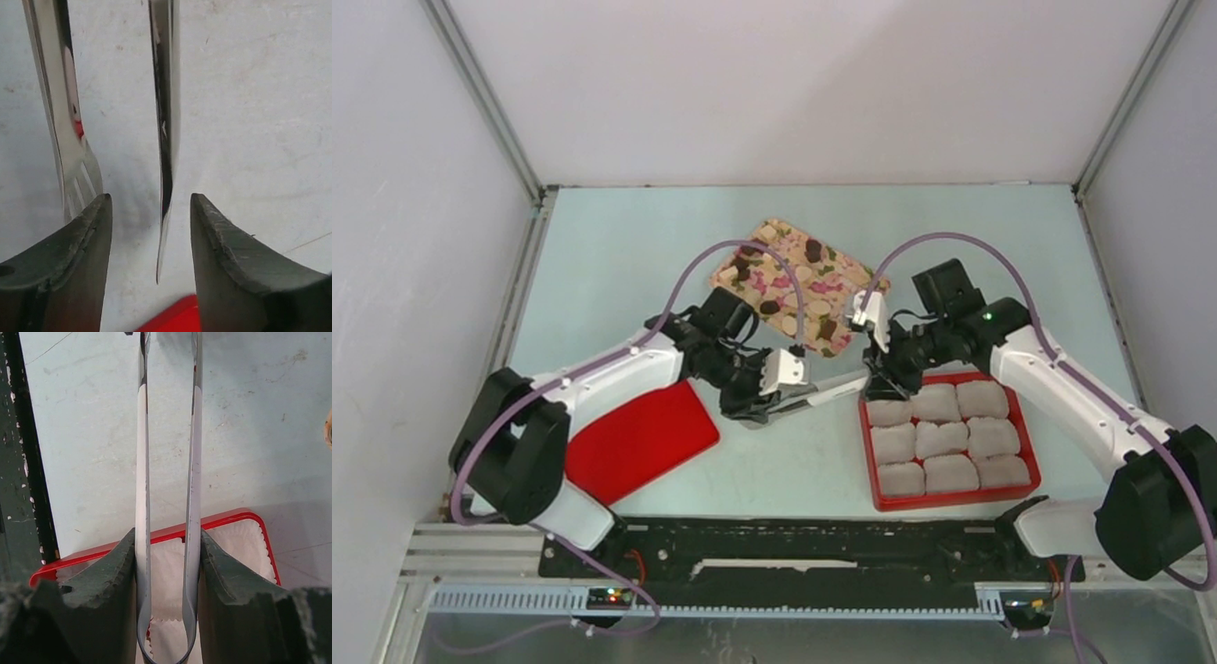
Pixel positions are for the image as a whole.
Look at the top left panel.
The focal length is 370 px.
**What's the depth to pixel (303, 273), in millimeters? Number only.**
75

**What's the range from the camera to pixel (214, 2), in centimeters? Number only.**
19.2

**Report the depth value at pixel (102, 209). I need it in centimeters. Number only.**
12.4

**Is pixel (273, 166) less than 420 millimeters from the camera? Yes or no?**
yes

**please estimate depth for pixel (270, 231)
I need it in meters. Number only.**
0.221

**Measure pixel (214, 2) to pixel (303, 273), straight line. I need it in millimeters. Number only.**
159

